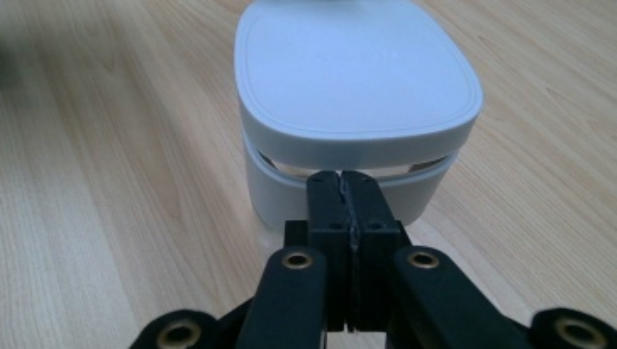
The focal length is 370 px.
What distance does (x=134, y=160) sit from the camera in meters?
0.233

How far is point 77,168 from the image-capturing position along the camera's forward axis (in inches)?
8.92

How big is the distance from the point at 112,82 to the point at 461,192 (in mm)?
257

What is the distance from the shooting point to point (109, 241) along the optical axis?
7.95 inches

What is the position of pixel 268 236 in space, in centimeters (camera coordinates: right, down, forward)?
(-2.3, 3.5, 20.9)

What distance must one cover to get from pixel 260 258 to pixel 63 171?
5.30 inches

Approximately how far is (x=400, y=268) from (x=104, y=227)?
192mm

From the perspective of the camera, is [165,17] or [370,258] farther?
[165,17]

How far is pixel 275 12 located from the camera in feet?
0.484

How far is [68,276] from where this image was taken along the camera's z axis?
0.623ft

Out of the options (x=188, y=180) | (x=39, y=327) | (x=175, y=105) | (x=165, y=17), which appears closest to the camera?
(x=39, y=327)

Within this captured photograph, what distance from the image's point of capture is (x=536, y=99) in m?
0.290

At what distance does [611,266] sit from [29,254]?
32.6 centimetres

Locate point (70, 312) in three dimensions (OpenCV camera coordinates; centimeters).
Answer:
(-11.8, 6.8, 18.0)

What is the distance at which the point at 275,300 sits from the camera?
0.198 feet

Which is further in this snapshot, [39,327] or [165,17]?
[165,17]

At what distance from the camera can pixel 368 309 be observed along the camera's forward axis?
0.078 m
